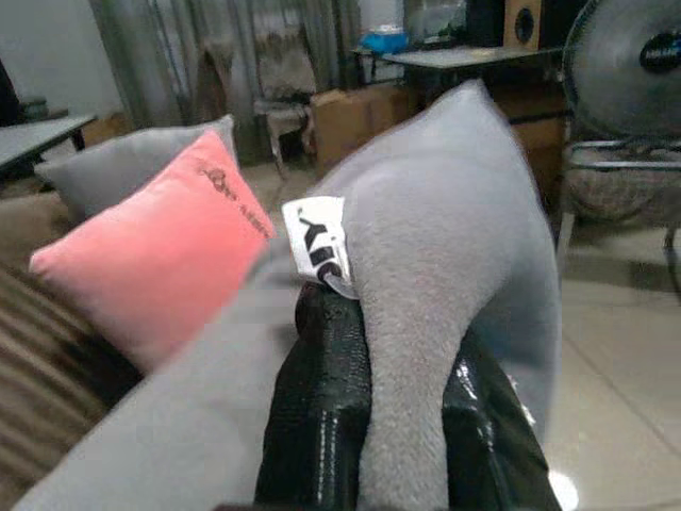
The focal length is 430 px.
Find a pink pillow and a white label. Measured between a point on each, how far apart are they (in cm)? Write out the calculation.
Pink pillow: pixel (152, 266), depth ≈ 50.8 cm
White label: pixel (313, 218), depth ≈ 8.5 cm
Gap across the image ≈ 22.0 cm
Depth gap = 50.8 - 8.5 = 42.3 cm
Straight-line distance = √(gap across the image² + depth gap²) = √(22.0² + 42.3²) = 47.7 cm
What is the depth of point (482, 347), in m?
0.069
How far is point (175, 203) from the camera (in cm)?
55.6
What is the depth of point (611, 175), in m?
1.145
